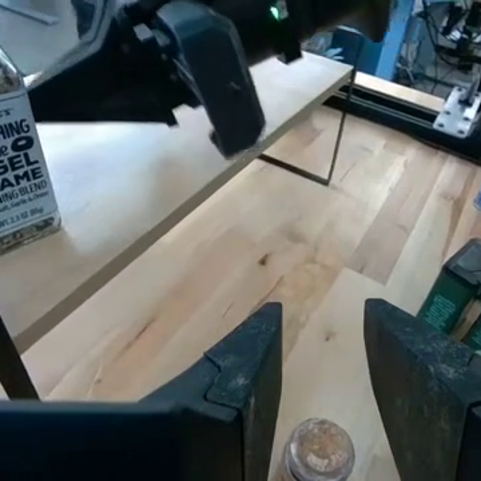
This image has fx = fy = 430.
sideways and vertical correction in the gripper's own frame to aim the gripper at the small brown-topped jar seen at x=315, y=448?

right: 1.0 cm, then down: 13.7 cm

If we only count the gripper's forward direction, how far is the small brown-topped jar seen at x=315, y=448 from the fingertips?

9.4 cm

